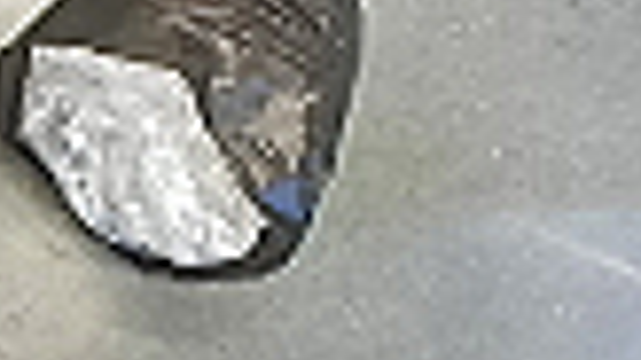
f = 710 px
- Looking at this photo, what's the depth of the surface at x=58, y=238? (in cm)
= 68.9
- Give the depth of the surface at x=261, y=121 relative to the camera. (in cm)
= 60.0
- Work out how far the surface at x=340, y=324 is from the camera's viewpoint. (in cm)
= 90.5
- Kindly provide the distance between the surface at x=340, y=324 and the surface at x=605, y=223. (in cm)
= 59.5
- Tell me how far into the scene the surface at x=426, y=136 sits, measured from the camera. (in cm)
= 103.6
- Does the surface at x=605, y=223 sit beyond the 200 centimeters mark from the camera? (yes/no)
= No.
